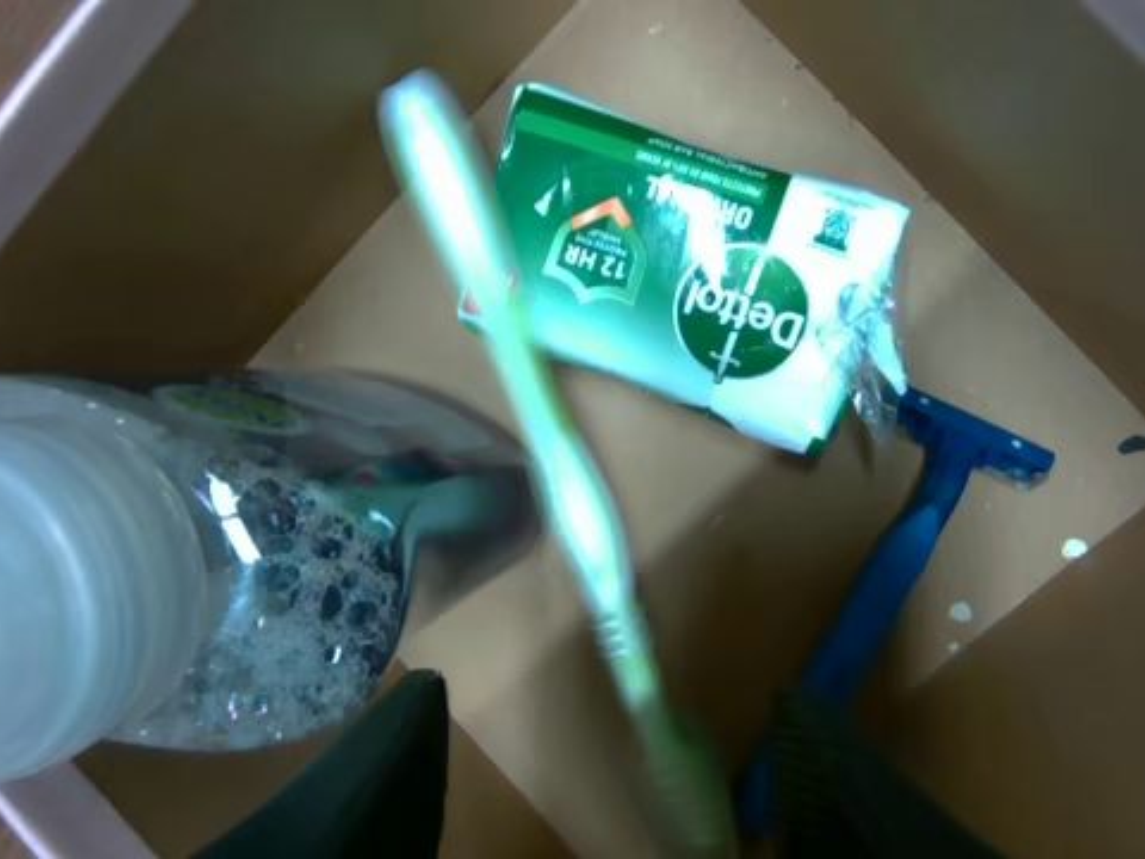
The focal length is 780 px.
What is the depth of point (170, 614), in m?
0.09
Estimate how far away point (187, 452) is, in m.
0.10
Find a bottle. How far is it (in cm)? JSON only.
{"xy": [151, 549], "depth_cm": 9.1}
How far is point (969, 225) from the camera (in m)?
0.17
